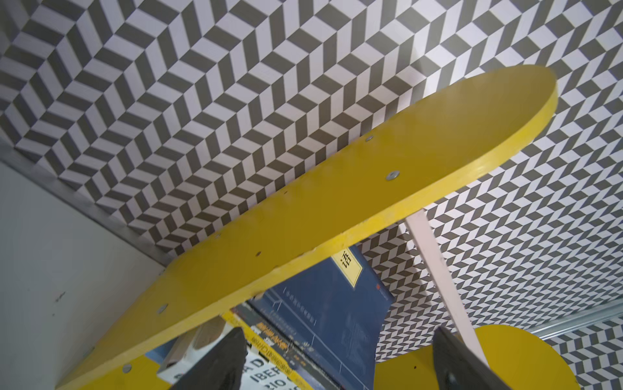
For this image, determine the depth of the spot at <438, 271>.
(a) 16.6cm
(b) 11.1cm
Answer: a
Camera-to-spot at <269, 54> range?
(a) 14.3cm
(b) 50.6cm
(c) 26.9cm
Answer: c
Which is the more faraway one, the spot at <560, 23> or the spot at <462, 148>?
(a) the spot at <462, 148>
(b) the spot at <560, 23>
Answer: b
